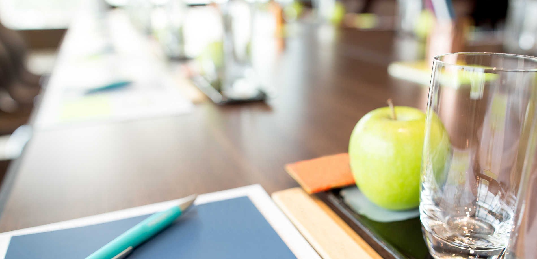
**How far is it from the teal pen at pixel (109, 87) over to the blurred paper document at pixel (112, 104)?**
~9.1cm

